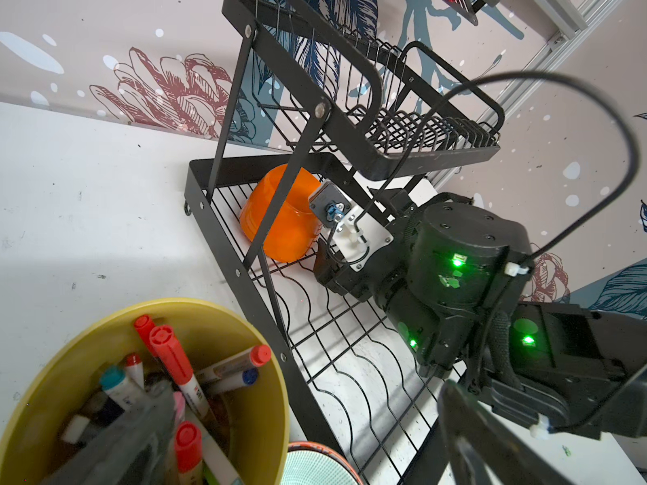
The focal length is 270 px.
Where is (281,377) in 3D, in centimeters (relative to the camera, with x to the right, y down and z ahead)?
(-2.5, 7.2, 15.7)

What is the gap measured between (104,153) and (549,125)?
0.896 m

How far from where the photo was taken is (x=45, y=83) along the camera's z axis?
0.363 metres

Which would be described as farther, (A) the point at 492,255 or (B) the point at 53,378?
(A) the point at 492,255

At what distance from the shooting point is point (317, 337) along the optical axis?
350mm

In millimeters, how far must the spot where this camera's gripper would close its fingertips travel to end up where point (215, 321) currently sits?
96

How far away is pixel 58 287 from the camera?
25.2 cm

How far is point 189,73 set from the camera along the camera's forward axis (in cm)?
43.2

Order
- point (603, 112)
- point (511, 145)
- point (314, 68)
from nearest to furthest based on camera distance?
point (314, 68)
point (603, 112)
point (511, 145)

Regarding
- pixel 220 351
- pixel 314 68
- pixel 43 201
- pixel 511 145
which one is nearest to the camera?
pixel 220 351

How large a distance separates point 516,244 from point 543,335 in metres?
0.076

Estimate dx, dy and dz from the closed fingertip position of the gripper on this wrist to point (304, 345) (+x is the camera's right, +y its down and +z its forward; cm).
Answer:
(-1.7, 6.9, 24.2)

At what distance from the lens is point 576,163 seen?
24.85 inches

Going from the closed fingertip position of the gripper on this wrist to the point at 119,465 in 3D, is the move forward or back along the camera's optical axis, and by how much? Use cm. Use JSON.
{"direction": "back", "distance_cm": 2.9}

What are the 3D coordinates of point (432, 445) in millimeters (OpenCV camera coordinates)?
(122, 214, 322)

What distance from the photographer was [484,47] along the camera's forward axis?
1.992 ft

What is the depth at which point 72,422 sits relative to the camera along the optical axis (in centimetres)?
14.2

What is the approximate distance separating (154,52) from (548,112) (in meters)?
0.828

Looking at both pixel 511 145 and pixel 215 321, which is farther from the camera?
pixel 511 145

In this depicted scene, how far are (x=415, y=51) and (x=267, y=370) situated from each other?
62.9 centimetres

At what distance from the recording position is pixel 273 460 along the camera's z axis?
5.54 inches

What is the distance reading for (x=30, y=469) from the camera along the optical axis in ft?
0.358

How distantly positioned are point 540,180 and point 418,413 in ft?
2.018

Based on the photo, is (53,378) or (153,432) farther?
(53,378)

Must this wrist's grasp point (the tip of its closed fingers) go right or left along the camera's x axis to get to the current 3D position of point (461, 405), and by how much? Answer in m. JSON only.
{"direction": "right", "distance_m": 0.048}

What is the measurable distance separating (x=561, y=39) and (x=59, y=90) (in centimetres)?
97.0

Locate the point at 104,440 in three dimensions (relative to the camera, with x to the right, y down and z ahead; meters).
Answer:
(-0.055, 0.046, 0.065)
